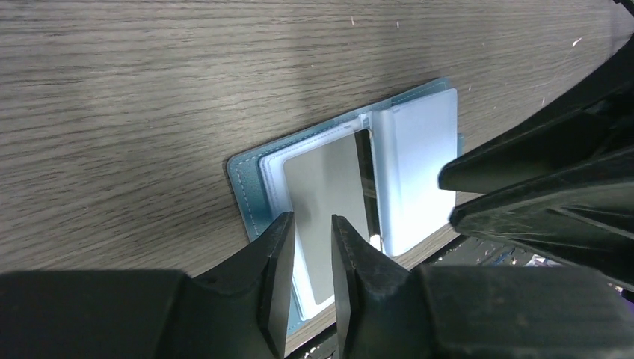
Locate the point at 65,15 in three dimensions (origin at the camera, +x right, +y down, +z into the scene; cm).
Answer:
(-7.3, -4.8, 9.3)

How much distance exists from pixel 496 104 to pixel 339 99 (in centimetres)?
18.1

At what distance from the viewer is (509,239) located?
0.447ft

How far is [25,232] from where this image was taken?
9.9 cm

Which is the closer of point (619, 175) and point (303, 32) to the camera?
point (619, 175)

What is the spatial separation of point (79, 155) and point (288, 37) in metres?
0.091

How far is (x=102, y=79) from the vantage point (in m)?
0.102

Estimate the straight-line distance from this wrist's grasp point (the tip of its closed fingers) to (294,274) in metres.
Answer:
0.031

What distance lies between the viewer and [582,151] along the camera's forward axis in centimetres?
13.1

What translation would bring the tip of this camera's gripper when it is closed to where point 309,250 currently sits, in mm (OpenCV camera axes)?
(0, 16, 12)

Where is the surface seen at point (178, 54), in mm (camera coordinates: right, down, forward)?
(-49, -45, 114)

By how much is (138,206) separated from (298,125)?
7.6 cm

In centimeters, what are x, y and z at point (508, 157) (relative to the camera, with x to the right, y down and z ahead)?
(8.8, -1.1, 14.7)

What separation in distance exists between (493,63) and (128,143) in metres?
0.262

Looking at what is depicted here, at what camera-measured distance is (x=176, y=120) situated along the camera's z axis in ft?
0.390

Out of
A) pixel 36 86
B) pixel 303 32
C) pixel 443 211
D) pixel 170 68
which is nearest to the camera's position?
pixel 36 86

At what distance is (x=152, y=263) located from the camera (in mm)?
126

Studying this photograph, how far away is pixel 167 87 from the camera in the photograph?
11.4 cm

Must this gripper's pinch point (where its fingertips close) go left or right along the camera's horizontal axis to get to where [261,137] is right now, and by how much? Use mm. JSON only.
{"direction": "left", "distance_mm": 21}

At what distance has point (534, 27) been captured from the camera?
0.934 ft

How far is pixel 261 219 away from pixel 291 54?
0.074 m

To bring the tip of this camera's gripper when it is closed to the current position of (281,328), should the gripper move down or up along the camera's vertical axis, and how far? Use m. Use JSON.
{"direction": "down", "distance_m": 0.024}

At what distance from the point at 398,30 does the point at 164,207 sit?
0.152 meters

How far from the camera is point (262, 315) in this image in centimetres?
6.3

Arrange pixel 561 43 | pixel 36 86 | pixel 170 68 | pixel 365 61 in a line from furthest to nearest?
pixel 561 43 > pixel 365 61 > pixel 170 68 > pixel 36 86

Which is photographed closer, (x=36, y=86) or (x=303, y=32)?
(x=36, y=86)
